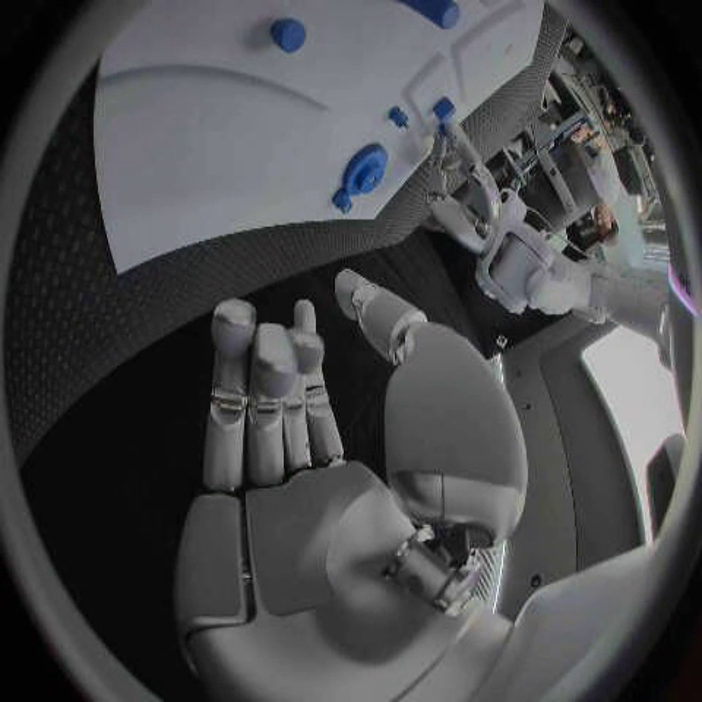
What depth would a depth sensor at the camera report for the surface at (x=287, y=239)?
236 millimeters.
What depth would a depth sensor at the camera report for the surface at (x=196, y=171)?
86 millimeters.
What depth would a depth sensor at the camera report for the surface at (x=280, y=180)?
144 millimeters.
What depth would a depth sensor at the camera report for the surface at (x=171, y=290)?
147 millimeters.
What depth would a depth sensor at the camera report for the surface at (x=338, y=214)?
255 millimeters.
